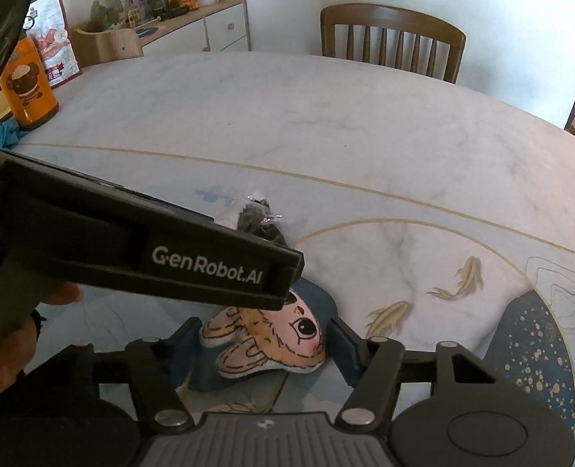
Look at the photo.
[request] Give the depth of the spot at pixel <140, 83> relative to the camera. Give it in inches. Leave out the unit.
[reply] 16.9
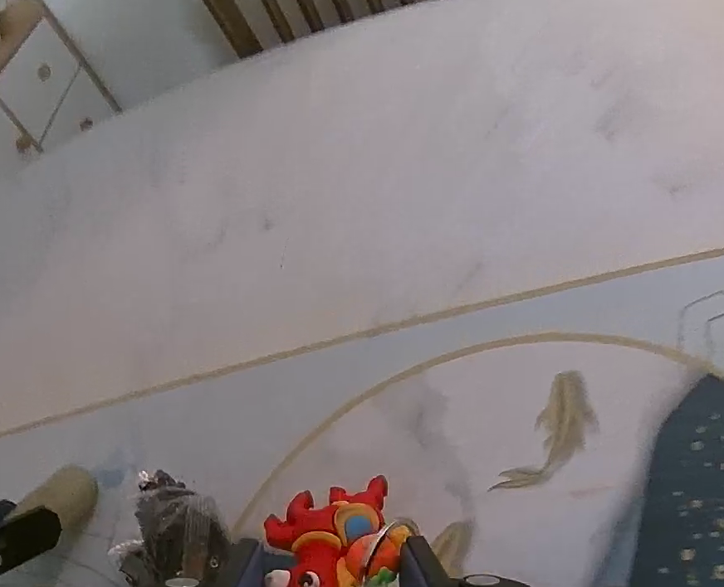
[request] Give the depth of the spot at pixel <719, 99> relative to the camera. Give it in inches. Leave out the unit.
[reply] 11.3
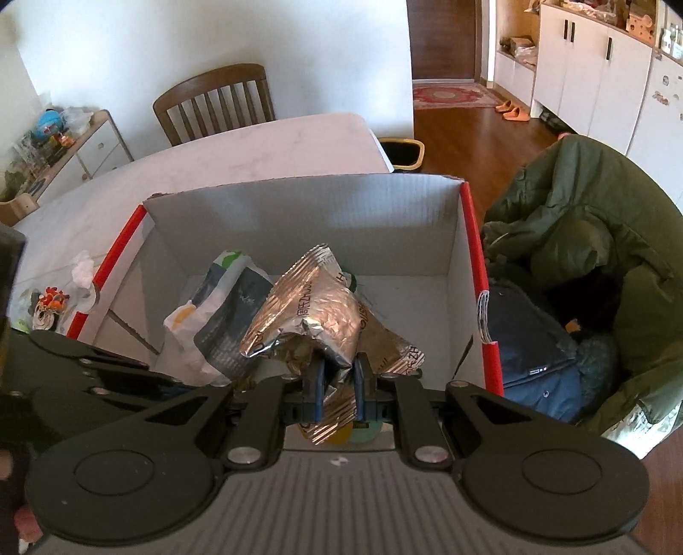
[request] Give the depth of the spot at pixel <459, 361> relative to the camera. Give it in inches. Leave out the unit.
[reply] 7.8
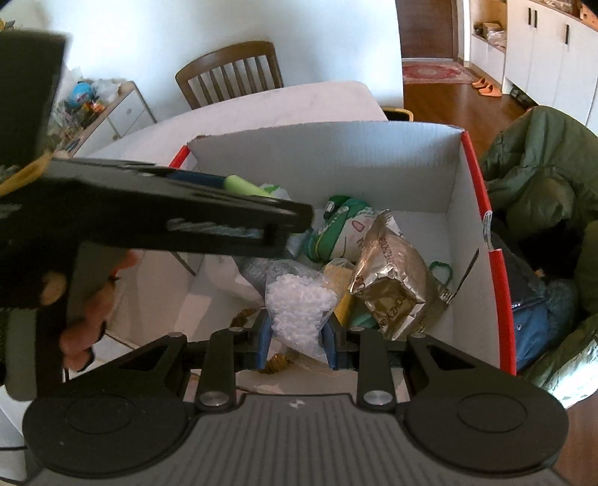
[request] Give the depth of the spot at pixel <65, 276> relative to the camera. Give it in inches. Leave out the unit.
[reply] 3.7
